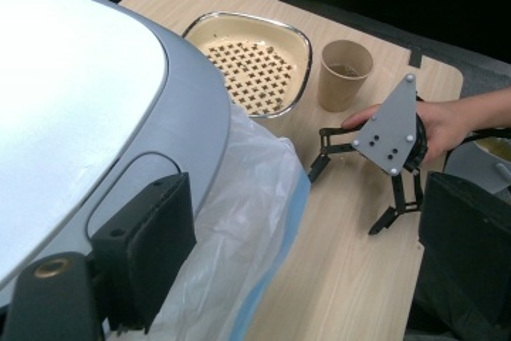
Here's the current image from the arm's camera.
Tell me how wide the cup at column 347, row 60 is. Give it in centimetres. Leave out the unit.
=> 6.2
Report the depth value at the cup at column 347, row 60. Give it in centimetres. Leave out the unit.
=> 44.2
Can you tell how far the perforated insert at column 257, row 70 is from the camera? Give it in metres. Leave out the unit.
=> 0.352
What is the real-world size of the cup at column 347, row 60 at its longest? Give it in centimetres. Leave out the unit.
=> 9.3
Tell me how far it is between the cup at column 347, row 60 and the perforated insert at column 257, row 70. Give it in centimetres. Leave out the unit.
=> 15.9
